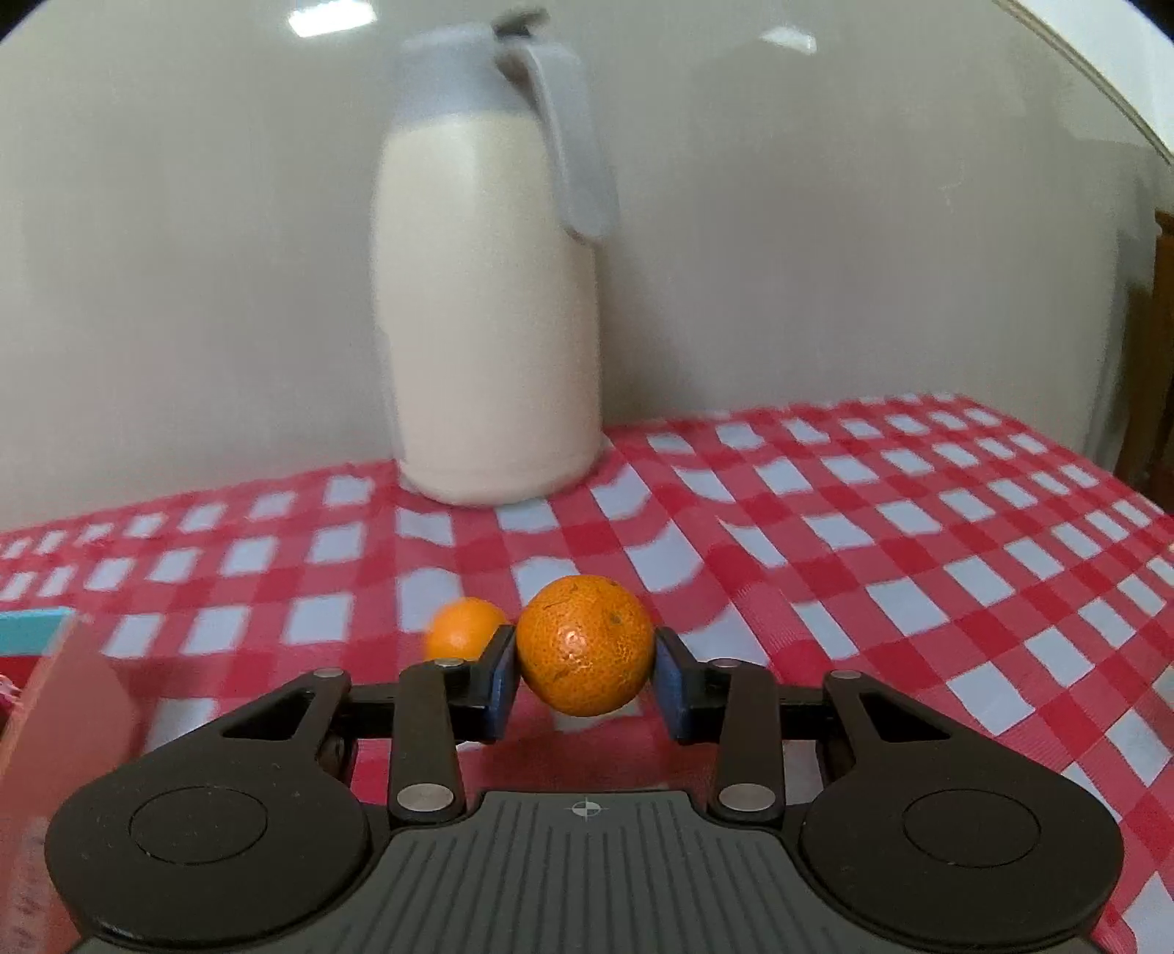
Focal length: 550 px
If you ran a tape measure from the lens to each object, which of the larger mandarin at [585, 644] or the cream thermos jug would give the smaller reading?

the larger mandarin

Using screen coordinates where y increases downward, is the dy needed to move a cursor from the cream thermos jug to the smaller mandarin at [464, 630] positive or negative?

positive

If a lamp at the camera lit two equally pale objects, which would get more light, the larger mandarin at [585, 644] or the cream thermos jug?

the larger mandarin

